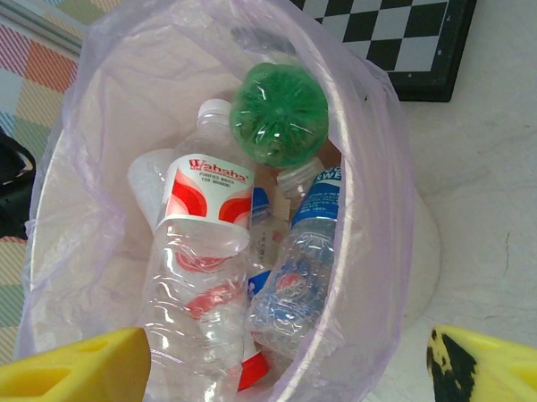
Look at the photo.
The horizontal offset in the image from the tool tip to the white bottle at pixel (211,158) is 1.9 in to the left.
The horizontal offset in the image from the tool tip to the black-and-white checkerboard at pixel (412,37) is 5.8 in to the right.
The horizontal offset in the image from the tool tip to the red cap is 0.9 in to the left.
The alignment correction needed for the green bottle at pixel (279,115) in the gripper frame is 0.1 in to the left and 1.3 in up.
Projected onto the approach axis, the distance from the fingertips to the black-and-white checkerboard comes to 15.0 in.
Along where the gripper points, the separation between its tips and the red cap is 4.7 in.
